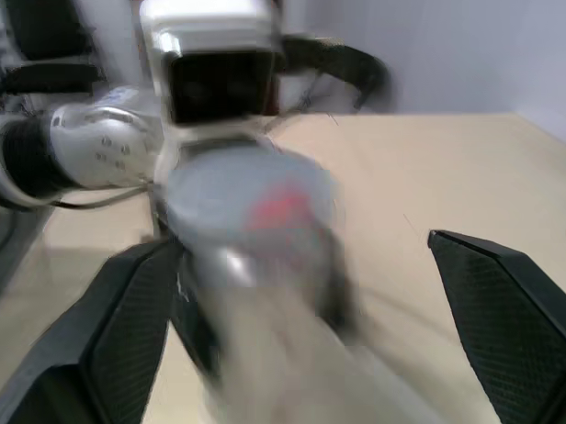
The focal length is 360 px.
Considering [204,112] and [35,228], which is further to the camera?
[35,228]

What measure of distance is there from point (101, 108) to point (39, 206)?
10.9cm

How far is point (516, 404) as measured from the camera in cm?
6.7

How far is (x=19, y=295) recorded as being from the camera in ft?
1.060

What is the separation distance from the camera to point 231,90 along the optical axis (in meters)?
0.134

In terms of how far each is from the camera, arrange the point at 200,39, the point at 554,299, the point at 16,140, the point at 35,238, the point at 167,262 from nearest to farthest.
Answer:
the point at 554,299 < the point at 167,262 < the point at 200,39 < the point at 16,140 < the point at 35,238

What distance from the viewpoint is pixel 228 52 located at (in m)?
0.121

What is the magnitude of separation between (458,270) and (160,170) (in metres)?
0.103

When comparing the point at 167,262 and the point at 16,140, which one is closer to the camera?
the point at 167,262

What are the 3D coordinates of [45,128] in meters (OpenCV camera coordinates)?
(-0.150, -0.053, 0.226)

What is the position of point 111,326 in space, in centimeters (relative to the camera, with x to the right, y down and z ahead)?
(-2.9, 1.9, 6.1)

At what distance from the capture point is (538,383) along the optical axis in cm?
6.2

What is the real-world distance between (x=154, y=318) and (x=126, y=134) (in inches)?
6.81

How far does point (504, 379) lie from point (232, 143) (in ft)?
0.386

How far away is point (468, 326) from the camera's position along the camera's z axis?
0.277 feet

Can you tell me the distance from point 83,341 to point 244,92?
0.105 m

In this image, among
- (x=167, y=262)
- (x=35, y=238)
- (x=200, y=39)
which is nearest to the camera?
(x=167, y=262)

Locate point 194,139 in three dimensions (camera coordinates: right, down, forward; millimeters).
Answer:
(-36, -29, 148)

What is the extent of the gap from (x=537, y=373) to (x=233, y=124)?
0.125 meters

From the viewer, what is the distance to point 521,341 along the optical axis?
0.066 m

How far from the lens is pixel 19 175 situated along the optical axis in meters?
0.238

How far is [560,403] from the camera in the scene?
0.199ft

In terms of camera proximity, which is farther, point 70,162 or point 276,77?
point 70,162
